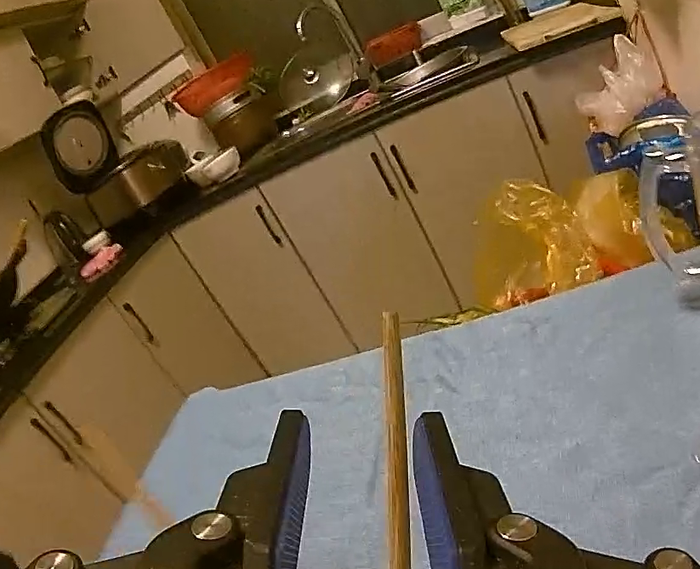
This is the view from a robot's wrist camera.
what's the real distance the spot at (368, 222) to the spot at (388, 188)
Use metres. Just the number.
0.12

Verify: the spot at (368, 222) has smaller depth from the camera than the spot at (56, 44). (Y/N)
Y

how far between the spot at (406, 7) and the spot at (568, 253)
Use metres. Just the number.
1.46

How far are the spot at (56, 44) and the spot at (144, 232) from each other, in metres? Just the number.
1.00

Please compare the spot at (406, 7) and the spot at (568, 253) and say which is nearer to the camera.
spot at (568, 253)

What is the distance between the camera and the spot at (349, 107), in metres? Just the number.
1.50

